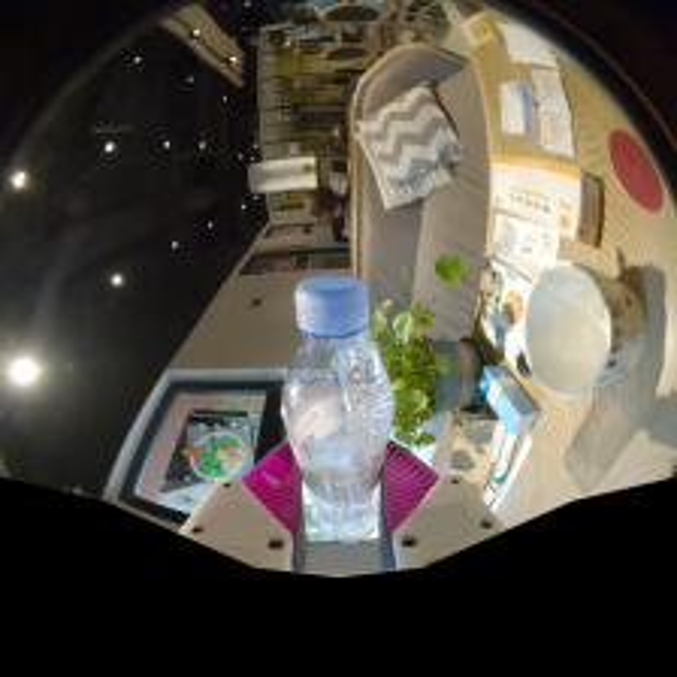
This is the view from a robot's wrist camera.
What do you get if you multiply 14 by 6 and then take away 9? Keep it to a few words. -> 75
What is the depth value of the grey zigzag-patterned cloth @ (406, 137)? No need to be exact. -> 78 cm
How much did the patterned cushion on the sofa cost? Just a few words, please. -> Can't tell from a photo
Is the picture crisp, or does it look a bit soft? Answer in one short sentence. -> It looks a bit soft, with fine details such as small print blurred.
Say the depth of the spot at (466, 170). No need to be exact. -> 71 cm
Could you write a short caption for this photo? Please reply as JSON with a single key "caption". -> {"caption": "A gripper with magenta pads holds a clear plastic bottle in a room with a sofa and a wooden table"}
